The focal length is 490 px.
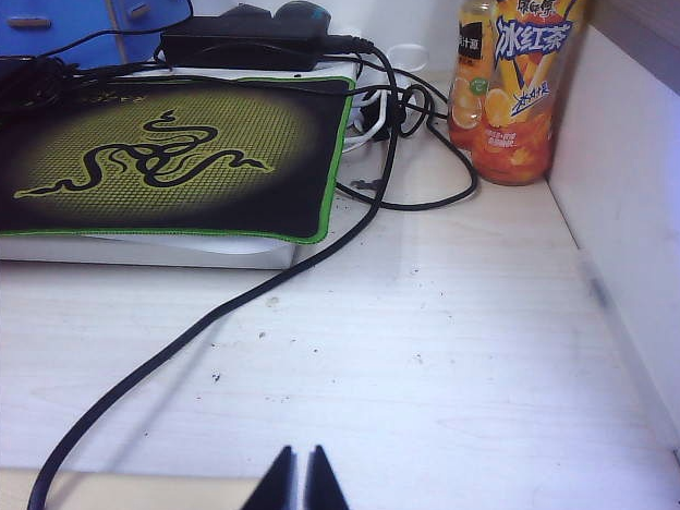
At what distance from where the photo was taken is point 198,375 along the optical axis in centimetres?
27.7

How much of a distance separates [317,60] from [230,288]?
0.286 m

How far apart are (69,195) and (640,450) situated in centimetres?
34.7

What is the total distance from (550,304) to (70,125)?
1.238 ft

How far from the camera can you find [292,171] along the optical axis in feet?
1.056

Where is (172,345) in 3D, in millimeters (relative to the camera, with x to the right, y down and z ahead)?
(-98, 53, 292)

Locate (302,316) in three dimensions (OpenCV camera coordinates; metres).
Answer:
(-0.024, 0.039, 0.313)

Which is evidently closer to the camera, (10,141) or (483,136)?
(10,141)

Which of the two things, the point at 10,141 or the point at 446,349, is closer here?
the point at 446,349

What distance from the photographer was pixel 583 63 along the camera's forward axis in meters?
0.383

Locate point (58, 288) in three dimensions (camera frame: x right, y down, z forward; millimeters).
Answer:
(-189, 22, 338)

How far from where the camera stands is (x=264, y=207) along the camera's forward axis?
29.0cm

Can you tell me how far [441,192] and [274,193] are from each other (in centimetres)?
19.2

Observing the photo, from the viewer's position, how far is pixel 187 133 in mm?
369

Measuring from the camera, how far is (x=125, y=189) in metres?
0.312

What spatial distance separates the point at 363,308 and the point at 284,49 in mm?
305

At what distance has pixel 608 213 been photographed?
1.081 ft

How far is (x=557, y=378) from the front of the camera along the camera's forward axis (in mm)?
273

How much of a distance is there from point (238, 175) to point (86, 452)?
17.4 centimetres

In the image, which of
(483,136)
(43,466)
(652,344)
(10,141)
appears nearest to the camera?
(43,466)

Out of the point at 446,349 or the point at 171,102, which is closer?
the point at 446,349

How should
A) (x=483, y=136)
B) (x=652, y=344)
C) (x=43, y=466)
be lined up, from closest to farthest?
(x=43, y=466), (x=652, y=344), (x=483, y=136)

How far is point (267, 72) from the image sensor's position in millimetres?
488
